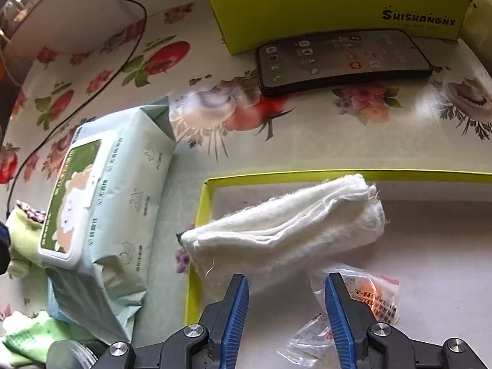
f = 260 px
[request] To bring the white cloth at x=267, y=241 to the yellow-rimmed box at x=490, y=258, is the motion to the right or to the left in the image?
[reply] Right
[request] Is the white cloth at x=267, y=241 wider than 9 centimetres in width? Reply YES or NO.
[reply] NO
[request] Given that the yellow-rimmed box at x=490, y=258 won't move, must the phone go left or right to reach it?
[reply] Right
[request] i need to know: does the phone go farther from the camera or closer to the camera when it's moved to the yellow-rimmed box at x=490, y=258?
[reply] Closer
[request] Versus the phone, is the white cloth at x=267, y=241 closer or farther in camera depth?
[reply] Closer
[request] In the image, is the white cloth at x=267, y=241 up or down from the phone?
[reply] Down
